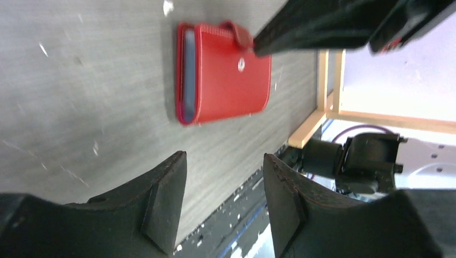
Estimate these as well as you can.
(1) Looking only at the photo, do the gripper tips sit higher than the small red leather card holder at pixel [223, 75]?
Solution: no
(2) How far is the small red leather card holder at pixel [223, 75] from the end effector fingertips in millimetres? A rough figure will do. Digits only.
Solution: 70
